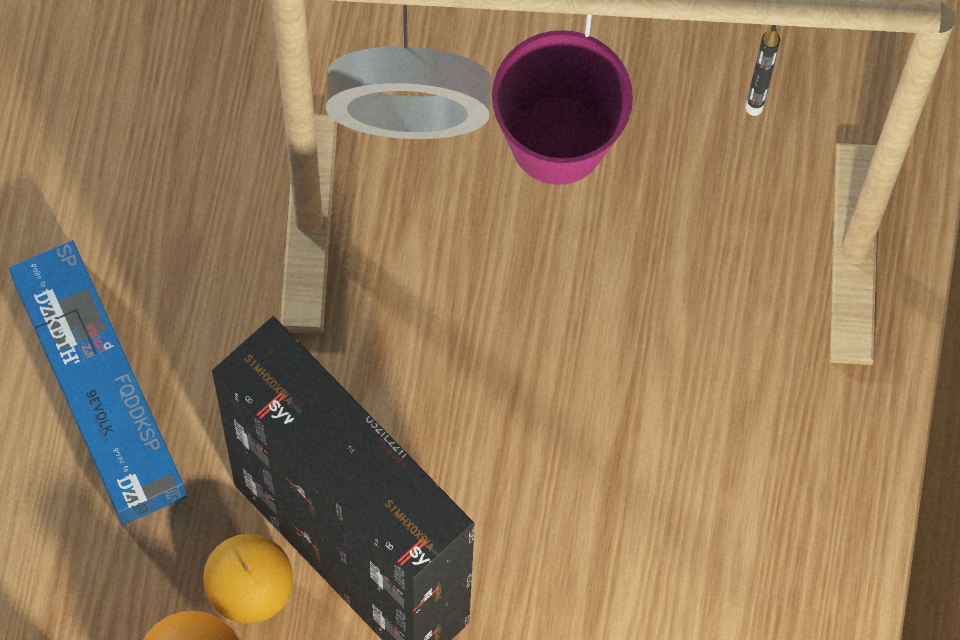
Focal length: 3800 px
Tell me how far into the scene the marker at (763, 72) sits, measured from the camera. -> In camera coordinates, the marker at (763, 72) has a depth of 233 centimetres.
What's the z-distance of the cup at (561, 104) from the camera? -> The scene depth at the cup at (561, 104) is 236 centimetres.
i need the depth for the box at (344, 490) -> From where the picture was taken, the box at (344, 490) is about 233 centimetres away.
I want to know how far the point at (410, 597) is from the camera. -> The range from the camera to the point at (410, 597) is 237 centimetres.
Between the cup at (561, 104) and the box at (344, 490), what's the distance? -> The segment joining the cup at (561, 104) and the box at (344, 490) has a length of 28 centimetres.
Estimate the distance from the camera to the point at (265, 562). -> The distance between the lens and the point at (265, 562) is 256 centimetres.
